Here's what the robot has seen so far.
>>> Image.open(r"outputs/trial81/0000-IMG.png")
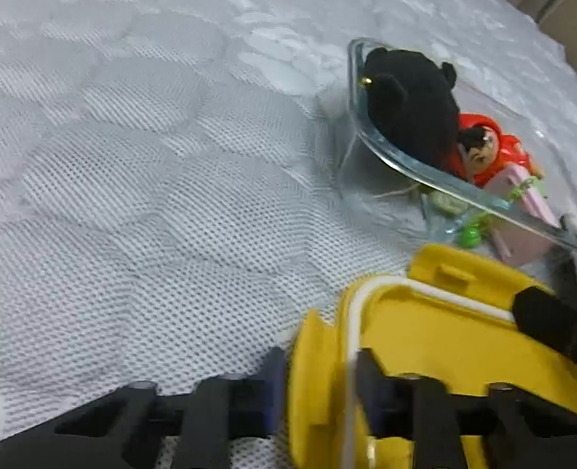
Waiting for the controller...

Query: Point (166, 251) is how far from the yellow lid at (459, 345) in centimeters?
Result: Around 15.1cm, point to point.
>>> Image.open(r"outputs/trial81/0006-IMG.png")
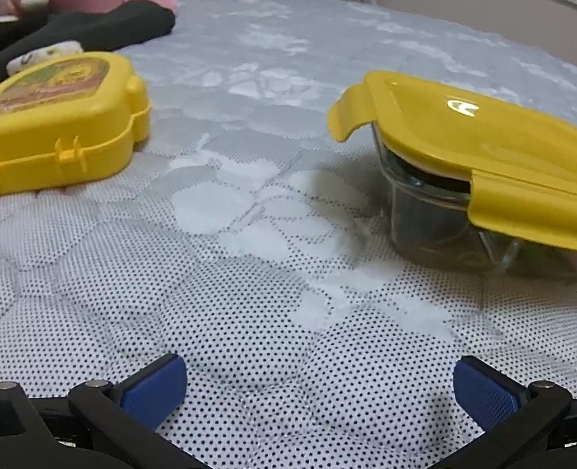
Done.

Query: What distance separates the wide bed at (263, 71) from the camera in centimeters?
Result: Approximately 48.0cm.
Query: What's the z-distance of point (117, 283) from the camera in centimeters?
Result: The depth is 19.8cm.
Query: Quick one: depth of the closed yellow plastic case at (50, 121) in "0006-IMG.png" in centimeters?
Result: Somewhere near 23.4cm.
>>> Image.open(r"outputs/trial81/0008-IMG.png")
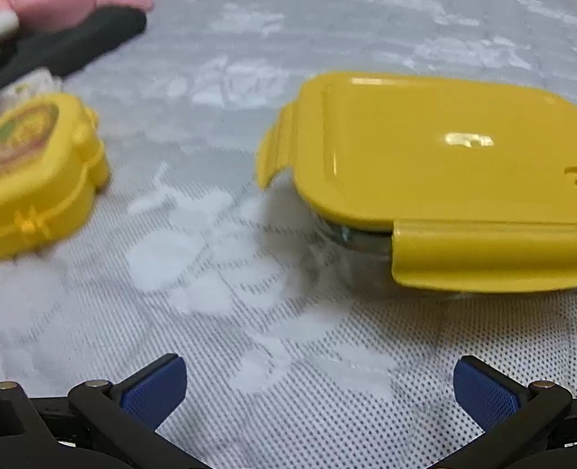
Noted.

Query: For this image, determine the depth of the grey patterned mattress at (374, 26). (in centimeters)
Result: That's 52.3cm.
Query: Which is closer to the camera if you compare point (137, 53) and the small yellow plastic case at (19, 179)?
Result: The small yellow plastic case at (19, 179), by the look of it.
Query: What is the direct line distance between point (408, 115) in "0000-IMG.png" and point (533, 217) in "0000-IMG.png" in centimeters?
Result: ~9.0cm
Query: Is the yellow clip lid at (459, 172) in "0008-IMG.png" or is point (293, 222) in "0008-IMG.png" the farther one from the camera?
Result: Point (293, 222) in "0008-IMG.png" sits farther back.
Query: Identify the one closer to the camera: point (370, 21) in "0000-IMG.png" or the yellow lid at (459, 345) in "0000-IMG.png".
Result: I'd say the yellow lid at (459, 345) in "0000-IMG.png".
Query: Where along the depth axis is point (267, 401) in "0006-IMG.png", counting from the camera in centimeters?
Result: That's 15.5cm.
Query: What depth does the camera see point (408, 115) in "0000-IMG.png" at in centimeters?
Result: Roughly 21.4cm from the viewpoint.
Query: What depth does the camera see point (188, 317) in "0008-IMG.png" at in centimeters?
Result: I'd estimate 21.8cm.
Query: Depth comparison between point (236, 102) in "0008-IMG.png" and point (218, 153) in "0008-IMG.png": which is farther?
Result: Point (236, 102) in "0008-IMG.png" is the more distant one.
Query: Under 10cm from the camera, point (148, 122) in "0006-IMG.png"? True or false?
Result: false
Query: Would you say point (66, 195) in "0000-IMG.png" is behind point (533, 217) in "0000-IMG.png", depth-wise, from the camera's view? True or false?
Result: false
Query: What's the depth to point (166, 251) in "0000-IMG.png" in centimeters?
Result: 17.5cm.
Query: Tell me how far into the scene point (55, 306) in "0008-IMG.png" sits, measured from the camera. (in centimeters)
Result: 23.2cm from the camera.
